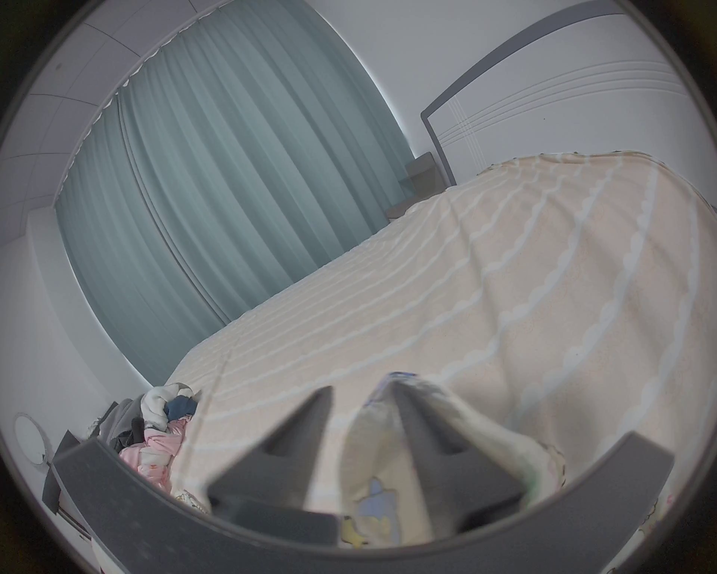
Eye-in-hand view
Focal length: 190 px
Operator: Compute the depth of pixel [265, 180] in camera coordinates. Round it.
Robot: It's roughly 100 centimeters from the lens.
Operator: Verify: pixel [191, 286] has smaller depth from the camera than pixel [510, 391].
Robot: no
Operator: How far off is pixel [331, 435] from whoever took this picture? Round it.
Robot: 18 centimeters or so.
